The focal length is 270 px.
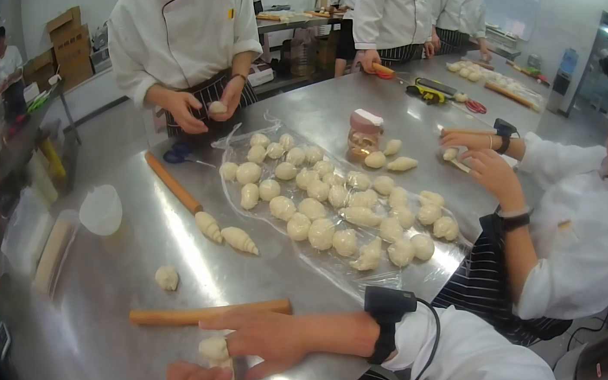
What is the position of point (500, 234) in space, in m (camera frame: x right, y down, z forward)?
(0.377, 0.097, 0.406)

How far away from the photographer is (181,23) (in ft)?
1.834

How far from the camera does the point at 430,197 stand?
0.534m

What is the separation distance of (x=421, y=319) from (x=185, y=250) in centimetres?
42.5

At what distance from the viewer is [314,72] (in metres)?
2.437

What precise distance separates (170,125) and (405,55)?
1.124 meters

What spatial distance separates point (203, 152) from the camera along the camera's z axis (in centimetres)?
69.5

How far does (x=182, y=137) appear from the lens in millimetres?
751

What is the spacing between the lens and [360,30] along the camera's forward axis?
1002mm

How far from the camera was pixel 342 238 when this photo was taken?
470 mm

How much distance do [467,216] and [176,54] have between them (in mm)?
854

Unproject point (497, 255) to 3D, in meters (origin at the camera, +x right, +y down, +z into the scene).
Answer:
(0.474, 0.179, 0.520)

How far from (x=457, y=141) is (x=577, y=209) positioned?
390mm

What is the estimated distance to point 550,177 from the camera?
49.4cm

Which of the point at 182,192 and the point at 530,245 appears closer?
the point at 530,245

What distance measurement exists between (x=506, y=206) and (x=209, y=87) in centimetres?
82.2

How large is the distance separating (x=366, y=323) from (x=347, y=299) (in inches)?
3.71

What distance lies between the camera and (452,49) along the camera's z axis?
1.605 metres

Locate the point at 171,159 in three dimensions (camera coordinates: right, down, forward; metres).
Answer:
(-0.368, -0.077, 0.661)
